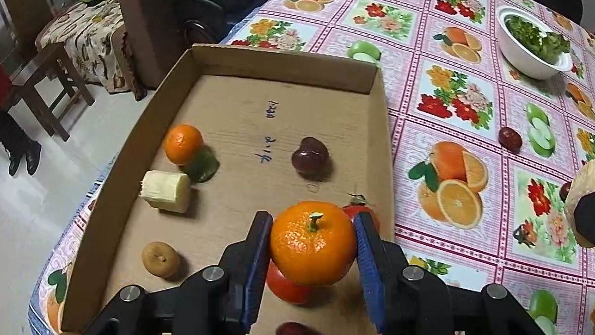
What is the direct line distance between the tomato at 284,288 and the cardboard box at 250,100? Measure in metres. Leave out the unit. 0.189
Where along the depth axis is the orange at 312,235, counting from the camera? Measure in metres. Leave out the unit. 0.102
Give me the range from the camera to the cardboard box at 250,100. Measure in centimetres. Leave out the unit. 28.3
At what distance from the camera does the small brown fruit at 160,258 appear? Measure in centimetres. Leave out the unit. 15.9
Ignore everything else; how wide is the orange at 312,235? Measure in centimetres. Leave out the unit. 3.3
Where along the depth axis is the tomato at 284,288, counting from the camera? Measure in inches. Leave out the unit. 6.1
